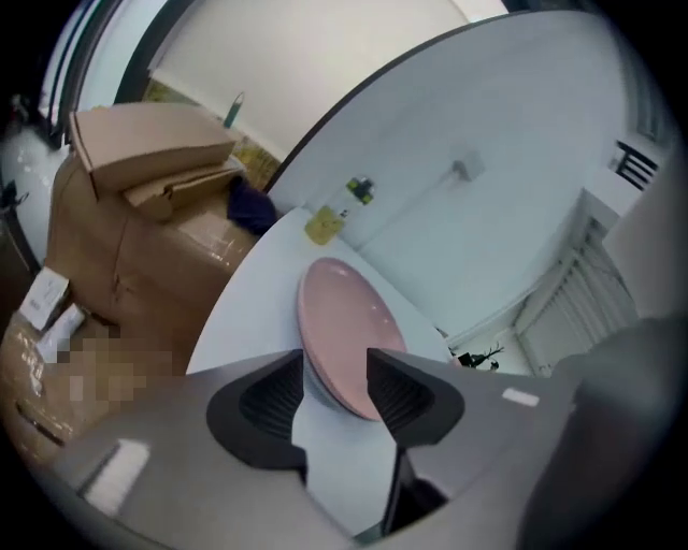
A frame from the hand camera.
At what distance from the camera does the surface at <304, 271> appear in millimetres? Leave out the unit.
266
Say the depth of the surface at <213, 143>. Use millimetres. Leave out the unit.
189
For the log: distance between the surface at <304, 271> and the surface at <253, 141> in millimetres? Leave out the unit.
713
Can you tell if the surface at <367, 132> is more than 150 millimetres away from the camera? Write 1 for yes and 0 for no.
1
